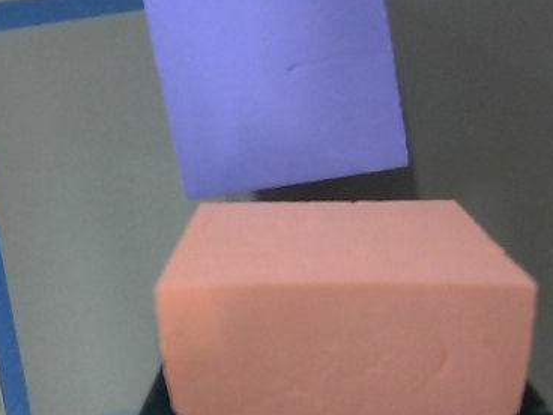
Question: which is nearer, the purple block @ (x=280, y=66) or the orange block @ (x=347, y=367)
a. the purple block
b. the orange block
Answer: b.

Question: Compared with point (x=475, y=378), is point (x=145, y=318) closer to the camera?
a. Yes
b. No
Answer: b.

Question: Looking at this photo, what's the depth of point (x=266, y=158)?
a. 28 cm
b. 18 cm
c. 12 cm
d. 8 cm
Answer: b.

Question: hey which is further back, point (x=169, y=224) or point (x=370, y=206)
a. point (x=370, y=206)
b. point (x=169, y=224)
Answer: b.

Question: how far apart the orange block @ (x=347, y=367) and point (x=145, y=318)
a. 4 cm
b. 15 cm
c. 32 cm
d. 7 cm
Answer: b.

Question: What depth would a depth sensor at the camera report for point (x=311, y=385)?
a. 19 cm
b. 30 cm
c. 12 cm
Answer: c.

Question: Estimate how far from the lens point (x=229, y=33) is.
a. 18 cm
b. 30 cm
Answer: a.

